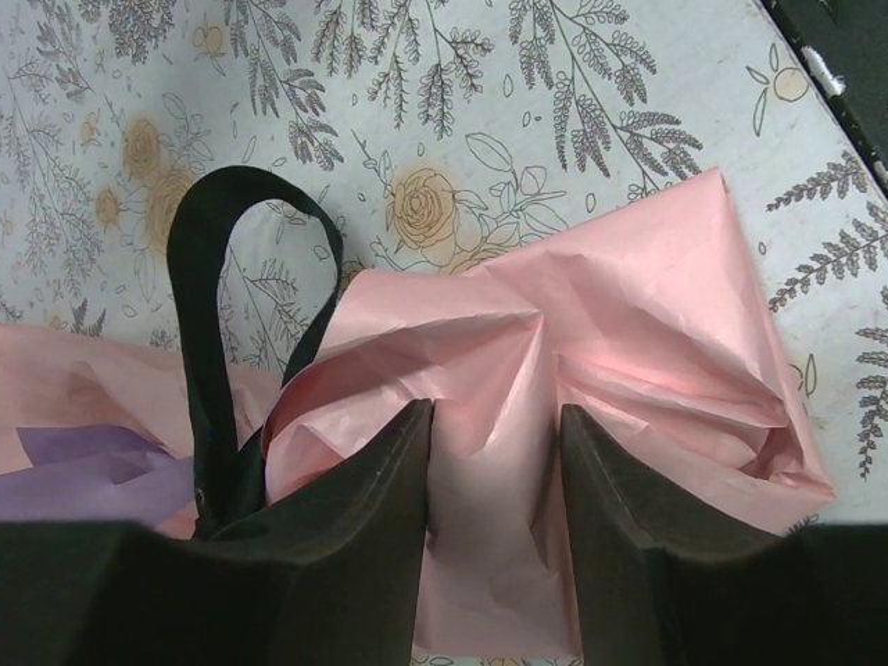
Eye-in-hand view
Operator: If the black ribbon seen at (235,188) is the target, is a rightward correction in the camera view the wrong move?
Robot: yes
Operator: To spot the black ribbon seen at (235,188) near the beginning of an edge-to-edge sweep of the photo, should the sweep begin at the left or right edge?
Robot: left
